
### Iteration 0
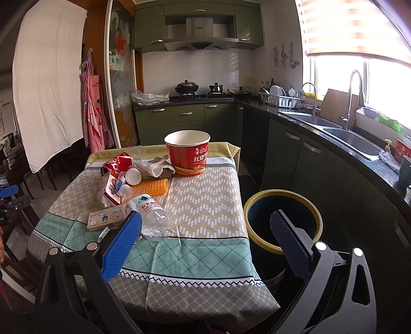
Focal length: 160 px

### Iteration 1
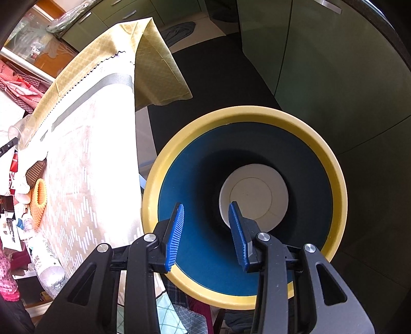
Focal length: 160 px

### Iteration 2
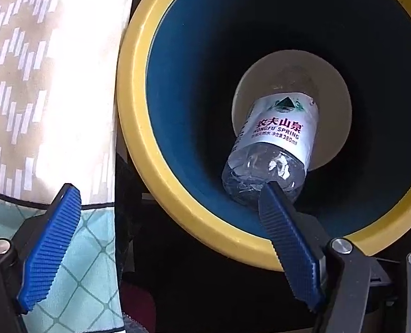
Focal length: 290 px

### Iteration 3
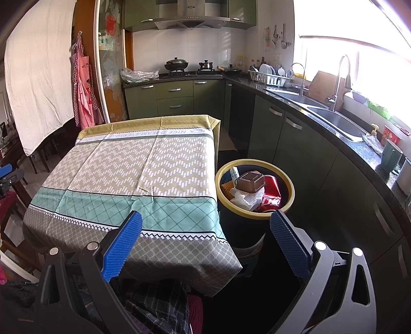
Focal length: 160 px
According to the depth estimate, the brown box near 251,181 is 14.8 in from the camera.
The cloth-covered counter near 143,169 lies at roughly 15.6 in from the camera.
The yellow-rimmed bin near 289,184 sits 16.3 in from the camera.
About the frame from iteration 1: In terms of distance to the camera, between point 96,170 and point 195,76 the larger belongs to point 195,76.
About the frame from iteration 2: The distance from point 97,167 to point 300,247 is 4.2 in.
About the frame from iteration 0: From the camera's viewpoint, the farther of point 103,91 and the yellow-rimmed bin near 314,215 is point 103,91.
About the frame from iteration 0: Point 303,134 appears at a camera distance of 26.9 in.
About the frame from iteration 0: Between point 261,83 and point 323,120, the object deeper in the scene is point 261,83.
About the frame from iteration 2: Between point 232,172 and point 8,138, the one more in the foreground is point 8,138.
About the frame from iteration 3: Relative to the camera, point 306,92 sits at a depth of 38.9 in.
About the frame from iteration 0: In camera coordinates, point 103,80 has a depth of 41.3 in.
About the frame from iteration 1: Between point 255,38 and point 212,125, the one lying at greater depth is point 255,38.
